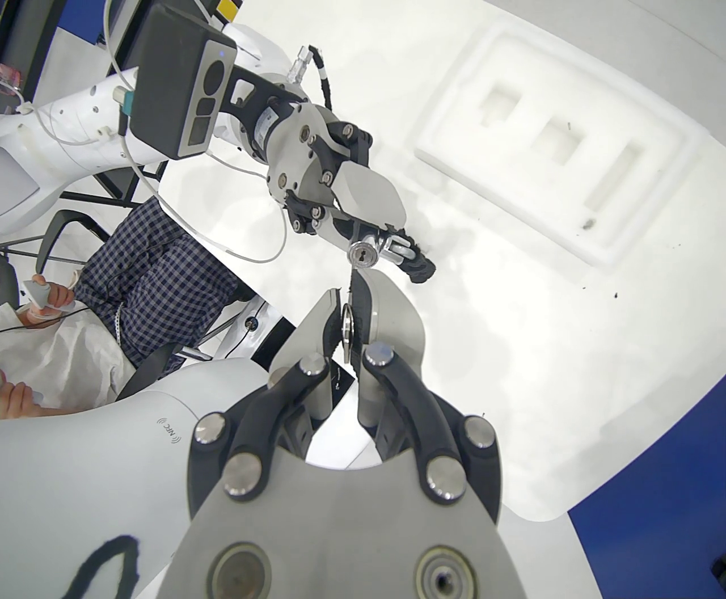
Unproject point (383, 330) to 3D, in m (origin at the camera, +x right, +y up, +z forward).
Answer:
(0.011, -0.015, 0.100)

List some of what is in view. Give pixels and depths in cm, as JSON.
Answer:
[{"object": "keyhole", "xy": [363, 257], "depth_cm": 16.1}]

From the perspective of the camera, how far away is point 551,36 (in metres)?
0.322

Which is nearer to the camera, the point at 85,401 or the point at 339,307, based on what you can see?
the point at 339,307

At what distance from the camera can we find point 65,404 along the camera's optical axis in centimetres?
60.1

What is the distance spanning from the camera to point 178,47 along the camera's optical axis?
120mm

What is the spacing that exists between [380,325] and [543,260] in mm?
393

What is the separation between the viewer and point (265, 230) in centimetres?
52.0

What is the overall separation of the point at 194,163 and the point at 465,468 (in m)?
0.680

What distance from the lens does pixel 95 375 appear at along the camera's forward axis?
2.178 ft

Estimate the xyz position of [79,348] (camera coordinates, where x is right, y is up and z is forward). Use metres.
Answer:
(-0.683, -0.144, 0.639)

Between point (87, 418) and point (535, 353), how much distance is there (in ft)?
1.928

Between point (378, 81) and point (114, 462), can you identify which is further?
point (378, 81)

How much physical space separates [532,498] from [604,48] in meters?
0.686

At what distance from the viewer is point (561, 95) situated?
32.6cm

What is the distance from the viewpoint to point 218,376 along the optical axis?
0.439 m

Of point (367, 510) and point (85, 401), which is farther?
point (85, 401)

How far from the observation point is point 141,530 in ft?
0.757
